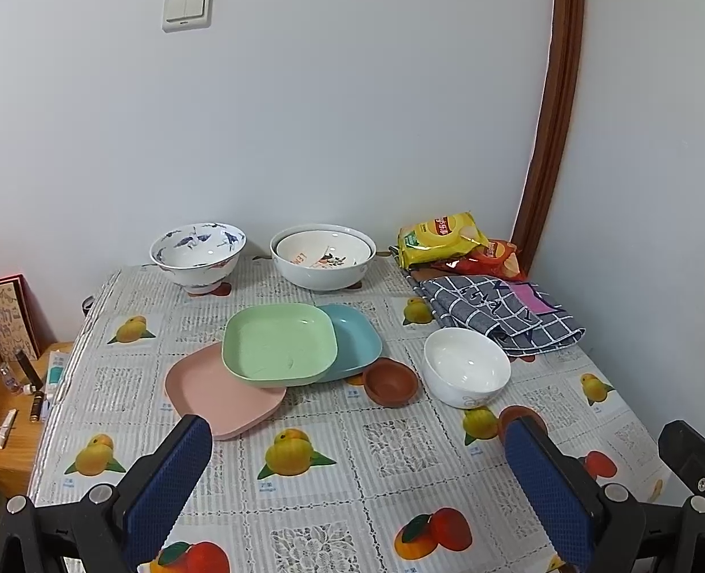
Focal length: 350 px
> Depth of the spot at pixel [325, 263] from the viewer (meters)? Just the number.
0.703
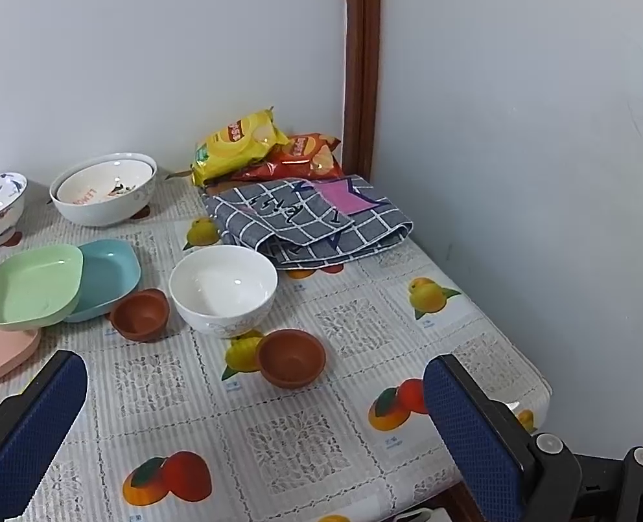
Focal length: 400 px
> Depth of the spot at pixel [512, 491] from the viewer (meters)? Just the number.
0.067
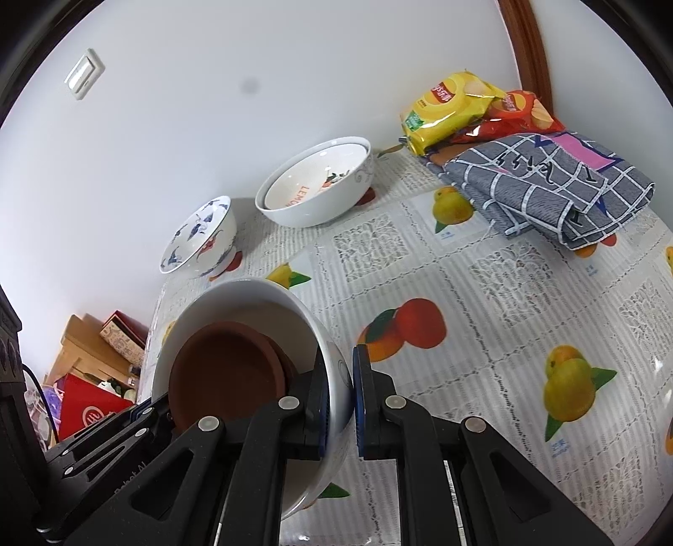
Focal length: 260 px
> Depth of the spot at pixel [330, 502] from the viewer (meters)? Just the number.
0.158
